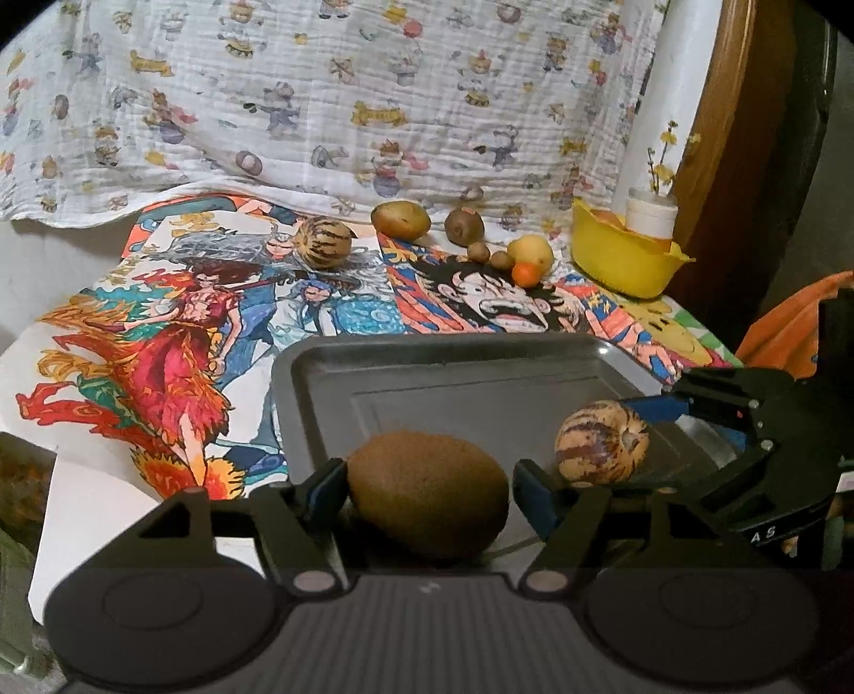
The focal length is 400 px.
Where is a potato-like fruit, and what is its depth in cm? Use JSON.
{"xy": [401, 218], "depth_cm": 44.7}
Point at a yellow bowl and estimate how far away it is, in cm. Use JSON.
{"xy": [624, 262], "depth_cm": 51.4}
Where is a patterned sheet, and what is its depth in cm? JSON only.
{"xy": [347, 96], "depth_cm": 39.4}
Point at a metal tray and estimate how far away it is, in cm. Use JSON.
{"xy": [455, 357], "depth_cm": 29.0}
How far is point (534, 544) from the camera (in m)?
0.175
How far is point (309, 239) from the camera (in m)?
0.335
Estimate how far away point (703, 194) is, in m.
0.512
